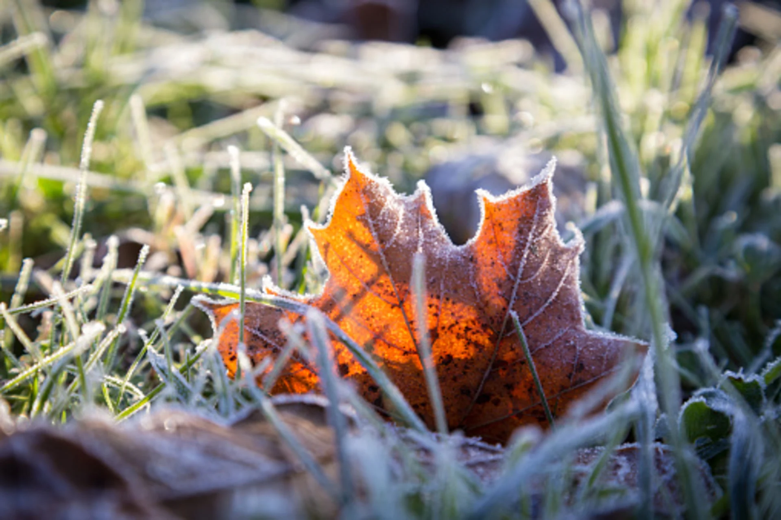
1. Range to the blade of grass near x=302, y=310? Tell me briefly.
Depth: 21.8 cm.
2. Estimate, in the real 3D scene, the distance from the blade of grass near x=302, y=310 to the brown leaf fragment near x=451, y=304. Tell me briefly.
Close to 3.4 cm.
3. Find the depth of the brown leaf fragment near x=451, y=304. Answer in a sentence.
I'd say 22.4 cm.
